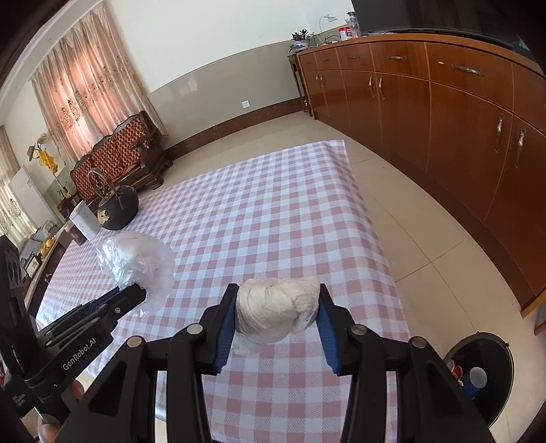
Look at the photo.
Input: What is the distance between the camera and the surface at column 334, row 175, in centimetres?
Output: 33.3 centimetres
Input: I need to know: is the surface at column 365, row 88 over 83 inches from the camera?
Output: no
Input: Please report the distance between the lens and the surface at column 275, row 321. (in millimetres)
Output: 89 millimetres
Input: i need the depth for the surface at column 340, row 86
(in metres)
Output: 1.146 metres
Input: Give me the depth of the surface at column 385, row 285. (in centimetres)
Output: 20.0 centimetres
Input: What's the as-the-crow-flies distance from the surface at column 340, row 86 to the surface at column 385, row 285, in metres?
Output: 1.488 metres
